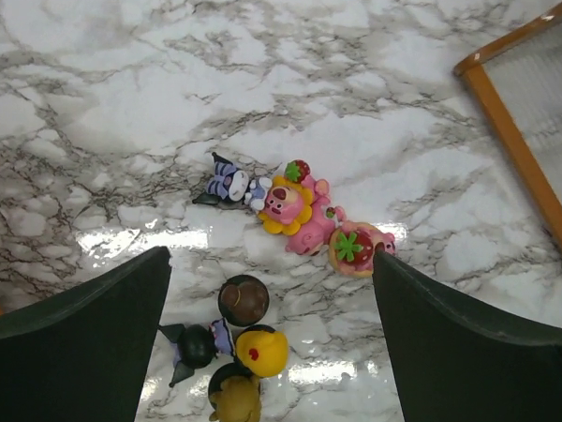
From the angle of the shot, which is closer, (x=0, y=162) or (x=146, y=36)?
(x=0, y=162)

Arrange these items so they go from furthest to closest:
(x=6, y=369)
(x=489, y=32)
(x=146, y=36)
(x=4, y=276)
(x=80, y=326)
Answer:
(x=489, y=32), (x=146, y=36), (x=4, y=276), (x=80, y=326), (x=6, y=369)

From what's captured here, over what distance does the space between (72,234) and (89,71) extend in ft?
0.502

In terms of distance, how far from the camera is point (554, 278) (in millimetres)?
399

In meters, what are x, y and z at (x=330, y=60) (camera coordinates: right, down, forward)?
(0.052, -0.158, 0.387)

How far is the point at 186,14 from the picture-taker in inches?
14.46

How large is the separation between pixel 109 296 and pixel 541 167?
0.472 m

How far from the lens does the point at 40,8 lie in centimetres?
34.5

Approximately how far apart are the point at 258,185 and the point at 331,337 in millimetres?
161

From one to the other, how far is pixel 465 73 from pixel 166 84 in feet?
1.016

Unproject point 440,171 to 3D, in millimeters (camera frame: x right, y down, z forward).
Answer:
(172, -43, 392)

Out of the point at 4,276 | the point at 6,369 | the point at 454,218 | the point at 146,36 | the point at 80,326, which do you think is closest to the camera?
the point at 6,369

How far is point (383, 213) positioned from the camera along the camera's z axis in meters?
0.375

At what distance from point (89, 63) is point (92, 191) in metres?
0.123

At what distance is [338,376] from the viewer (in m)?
0.347

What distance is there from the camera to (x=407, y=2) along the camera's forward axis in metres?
0.412

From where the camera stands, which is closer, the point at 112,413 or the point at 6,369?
the point at 6,369

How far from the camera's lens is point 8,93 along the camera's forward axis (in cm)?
33.0

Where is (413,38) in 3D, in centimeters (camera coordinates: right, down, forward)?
(14.8, -19.2, 40.7)

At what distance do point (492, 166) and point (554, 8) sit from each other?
168 mm

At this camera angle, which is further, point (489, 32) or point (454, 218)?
point (489, 32)

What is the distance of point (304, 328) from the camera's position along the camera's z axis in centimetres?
34.7

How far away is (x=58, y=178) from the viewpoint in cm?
32.8
